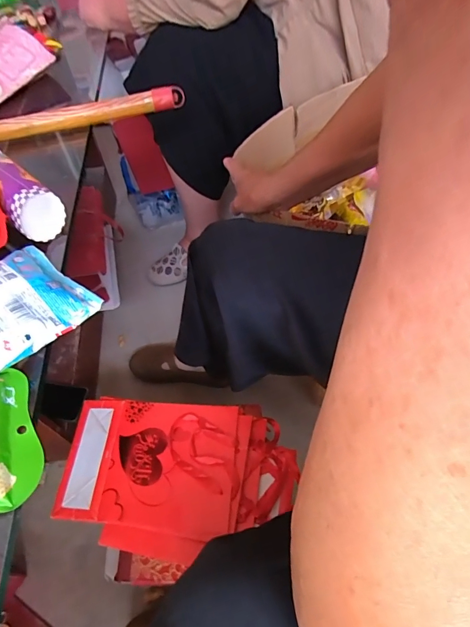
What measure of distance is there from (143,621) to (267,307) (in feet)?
1.86

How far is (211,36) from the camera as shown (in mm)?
721

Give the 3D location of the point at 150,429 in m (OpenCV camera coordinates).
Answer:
(-0.134, 0.188, 0.545)

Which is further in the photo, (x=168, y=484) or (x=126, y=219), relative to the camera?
(x=126, y=219)

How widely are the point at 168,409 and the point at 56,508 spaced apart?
216mm

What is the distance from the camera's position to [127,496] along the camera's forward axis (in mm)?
478

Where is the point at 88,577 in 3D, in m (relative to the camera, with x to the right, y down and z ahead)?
(-0.272, 0.492, 0.582)

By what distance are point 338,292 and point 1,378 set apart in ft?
1.19

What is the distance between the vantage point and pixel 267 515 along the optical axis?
1.515ft

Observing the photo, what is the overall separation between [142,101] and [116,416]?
18.88 inches

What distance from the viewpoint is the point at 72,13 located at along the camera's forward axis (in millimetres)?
1020

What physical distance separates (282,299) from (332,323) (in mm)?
72

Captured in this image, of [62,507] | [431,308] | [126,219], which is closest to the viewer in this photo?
[431,308]

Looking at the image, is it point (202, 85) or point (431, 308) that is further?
point (202, 85)

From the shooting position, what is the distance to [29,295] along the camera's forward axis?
1.114 ft

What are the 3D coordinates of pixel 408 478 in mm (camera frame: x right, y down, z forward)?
(39, 38, 79)

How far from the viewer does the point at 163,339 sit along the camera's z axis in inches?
41.17

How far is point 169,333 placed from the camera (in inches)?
41.46

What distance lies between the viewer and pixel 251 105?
2.717ft

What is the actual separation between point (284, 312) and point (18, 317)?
28.1 cm

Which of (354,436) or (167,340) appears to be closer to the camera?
(354,436)

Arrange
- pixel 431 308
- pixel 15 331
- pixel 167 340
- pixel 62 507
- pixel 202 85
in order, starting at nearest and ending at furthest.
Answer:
pixel 431 308 → pixel 15 331 → pixel 62 507 → pixel 202 85 → pixel 167 340

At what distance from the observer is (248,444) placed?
0.53m
